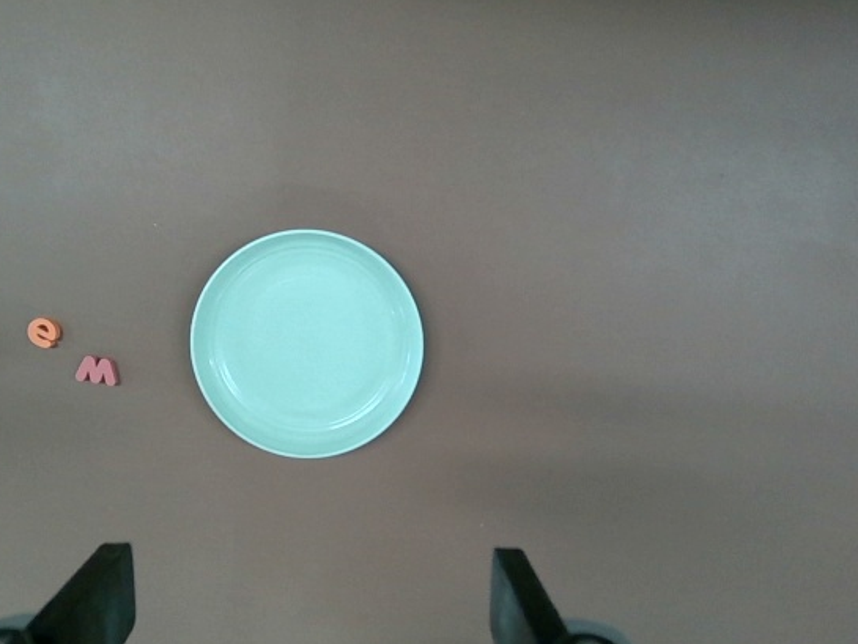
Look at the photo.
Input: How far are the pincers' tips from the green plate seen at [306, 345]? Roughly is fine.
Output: Around 383 millimeters.
